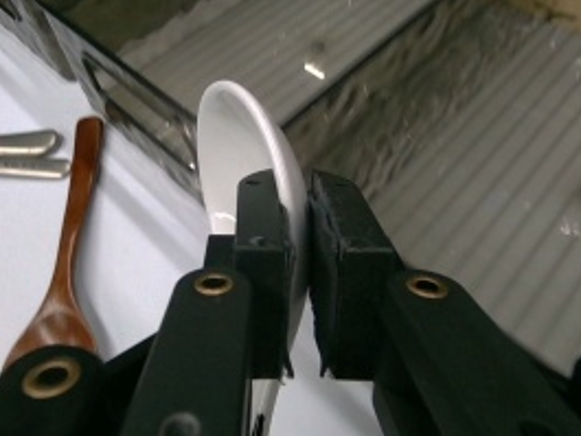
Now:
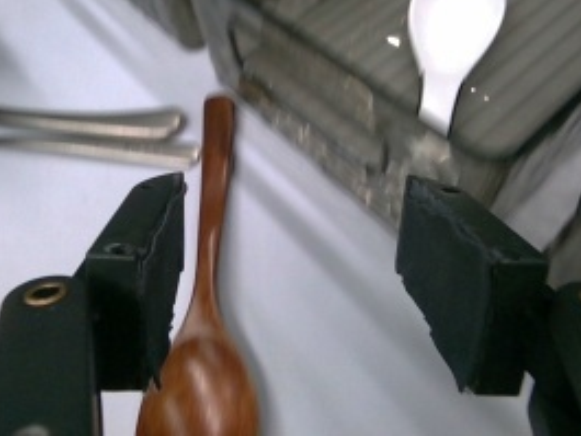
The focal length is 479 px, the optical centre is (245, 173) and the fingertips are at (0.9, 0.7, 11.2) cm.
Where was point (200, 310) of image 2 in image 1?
[57, 291]
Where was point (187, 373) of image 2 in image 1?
[39, 338]
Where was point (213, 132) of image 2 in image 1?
[82, 149]
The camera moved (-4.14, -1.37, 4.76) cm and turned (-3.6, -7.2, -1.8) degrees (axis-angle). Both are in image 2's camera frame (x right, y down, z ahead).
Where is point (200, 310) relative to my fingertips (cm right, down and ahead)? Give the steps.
In image 1: (57, 291)
Lens distortion: small
Without the rotation = (57, 291) rotated by (3.6, 7.2, 1.8) degrees = (123, 251)
Shift in x = 123 - 200 = -77 px
Pixels from centre = 123 - 245 = -122 px
Depth = (focal length × move right - pixels from centre × move ahead) / shift = (479 × (-4.14) - (-122) × 4.76) / (-77) = (-1983.06 - (-580.72)) / (-77) = -1402.34 / (-77) = 18.2 cm
Right of the camera = (x - centre x) × depth / focal length = (200 - 245) × 18.2 / 479 = -1.7 cm
Down from the camera = (y - centre y) × depth / focal length = (310 - 173) × 18.2 / 479 = 5.2 cm
From the fingertips = (right, down, depth) - fingertips = (-1.7, 5.2, 18.2) - (0.9, 0.7, 11.2) = (-2.6, 4.5, 7.0) cm
Between the fingers? no
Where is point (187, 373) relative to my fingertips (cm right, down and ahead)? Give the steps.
In image 1: (39, 338)
Lens distortion: small
Without the rotation = (39, 338) rotated by (3.6, 7.2, 1.8) degrees = (106, 293)
Shift in x = 106 - 187 = -81 px
Pixels from centre = 106 - 245 = -139 px
Depth = (focal length × move right - pixels from centre × move ahead) / shift = (479 × (-4.14) - (-139) × 4.76) / (-81) = (-1983.06 - (-661.64)) / (-81) = -1321.42 / (-81) = 16.3 cm
Right of the camera = (x - centre x) × depth / focal length = (187 - 245) × 16.3 / 479 = -2.0 cm
Down from the camera = (y - centre y) × depth / focal length = (373 - 173) × 16.3 / 479 = 6.8 cm
From the fingertips = (right, down, depth) - fingertips = (-2.0, 6.8, 16.3) - (0.9, 0.7, 11.2) = (-2.9, 6.1, 5.1) cm
Between the fingers? no
